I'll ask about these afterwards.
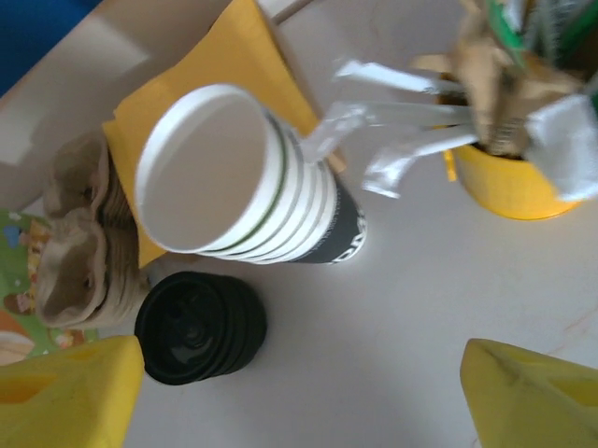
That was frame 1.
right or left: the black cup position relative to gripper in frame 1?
Left.
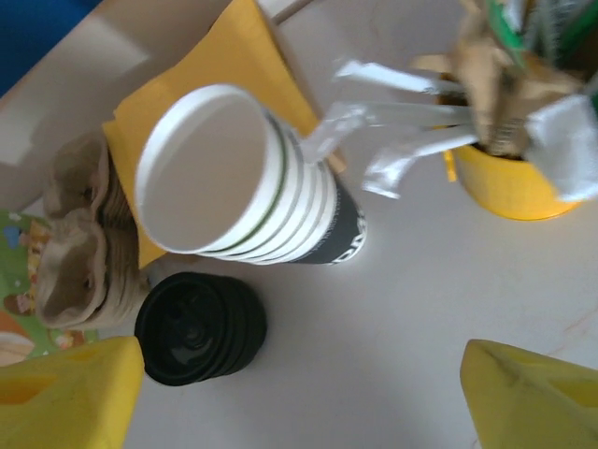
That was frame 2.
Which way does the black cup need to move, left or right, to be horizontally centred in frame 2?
Right.
